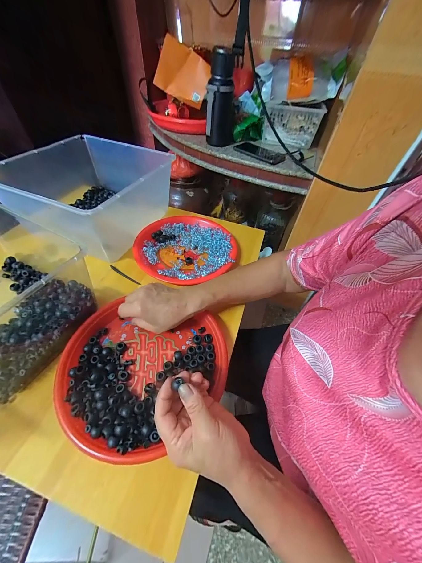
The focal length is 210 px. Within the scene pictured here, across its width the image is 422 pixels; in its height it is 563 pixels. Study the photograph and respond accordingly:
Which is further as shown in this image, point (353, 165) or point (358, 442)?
point (353, 165)

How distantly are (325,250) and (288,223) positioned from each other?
0.870m

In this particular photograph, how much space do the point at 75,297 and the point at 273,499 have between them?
1.209 ft

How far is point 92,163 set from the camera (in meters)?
0.598

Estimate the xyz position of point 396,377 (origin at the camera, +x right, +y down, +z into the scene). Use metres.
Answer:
(0.130, 0.067, 0.147)

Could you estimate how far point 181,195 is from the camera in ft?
3.693

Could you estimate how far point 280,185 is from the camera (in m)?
0.693

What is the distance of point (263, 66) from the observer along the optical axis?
2.492ft

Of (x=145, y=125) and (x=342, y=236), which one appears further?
(x=145, y=125)

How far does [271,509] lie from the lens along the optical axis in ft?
0.674

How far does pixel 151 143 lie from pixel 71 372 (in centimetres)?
134.2

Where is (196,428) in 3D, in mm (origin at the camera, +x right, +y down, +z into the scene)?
(-15, 150, 215)

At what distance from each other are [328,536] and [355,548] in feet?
0.118

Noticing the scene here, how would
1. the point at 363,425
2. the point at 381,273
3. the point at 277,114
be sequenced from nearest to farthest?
the point at 363,425, the point at 381,273, the point at 277,114

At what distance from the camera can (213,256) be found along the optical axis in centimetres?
49.1

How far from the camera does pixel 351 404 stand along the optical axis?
177 mm

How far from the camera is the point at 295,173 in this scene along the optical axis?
0.645 meters

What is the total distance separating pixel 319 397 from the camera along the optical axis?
0.207m

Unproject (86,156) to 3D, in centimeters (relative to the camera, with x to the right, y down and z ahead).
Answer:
(-35.2, -35.2, 59.4)

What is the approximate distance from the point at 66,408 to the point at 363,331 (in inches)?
13.83

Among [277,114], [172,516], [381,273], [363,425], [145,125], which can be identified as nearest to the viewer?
[363,425]

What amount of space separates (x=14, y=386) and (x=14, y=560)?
276 millimetres
